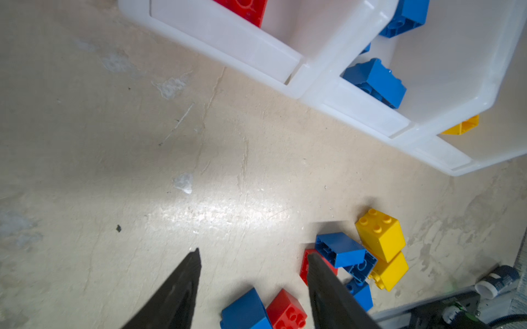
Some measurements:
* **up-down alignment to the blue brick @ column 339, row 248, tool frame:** down: 74 millimetres
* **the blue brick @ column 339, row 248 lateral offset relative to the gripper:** right: 91 millimetres
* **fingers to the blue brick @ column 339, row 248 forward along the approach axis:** 68 millimetres
